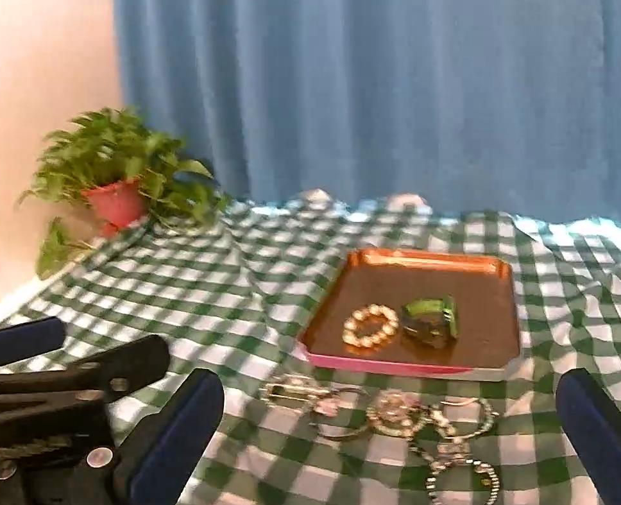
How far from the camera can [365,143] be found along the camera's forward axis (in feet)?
2.445

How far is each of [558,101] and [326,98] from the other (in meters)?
0.434

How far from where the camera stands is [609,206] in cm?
55.0

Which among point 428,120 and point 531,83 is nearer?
point 531,83

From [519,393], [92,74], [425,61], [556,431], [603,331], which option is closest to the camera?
[556,431]

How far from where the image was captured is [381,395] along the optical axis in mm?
362

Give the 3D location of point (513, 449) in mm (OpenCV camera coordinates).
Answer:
(165, 170, 272)

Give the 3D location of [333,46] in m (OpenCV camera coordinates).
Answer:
(0.029, -0.382, 0.665)

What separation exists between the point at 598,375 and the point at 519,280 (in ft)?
0.678

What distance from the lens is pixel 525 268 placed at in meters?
0.524

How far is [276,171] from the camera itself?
84.7 centimetres

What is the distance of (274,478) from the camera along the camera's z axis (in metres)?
0.296

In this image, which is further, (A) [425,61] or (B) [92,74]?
(B) [92,74]

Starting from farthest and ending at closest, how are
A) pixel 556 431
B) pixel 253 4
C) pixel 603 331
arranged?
1. pixel 253 4
2. pixel 603 331
3. pixel 556 431

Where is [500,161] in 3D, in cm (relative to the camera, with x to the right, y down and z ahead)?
(32.2, -16.1, 61.2)

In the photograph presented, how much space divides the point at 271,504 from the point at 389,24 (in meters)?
0.741

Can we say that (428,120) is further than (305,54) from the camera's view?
No

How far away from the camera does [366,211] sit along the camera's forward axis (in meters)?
0.800

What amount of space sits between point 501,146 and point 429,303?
33.9 centimetres

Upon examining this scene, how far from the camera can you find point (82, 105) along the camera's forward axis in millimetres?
830

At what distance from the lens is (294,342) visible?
0.456m

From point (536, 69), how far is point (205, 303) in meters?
0.632

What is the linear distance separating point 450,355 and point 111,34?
3.563 feet
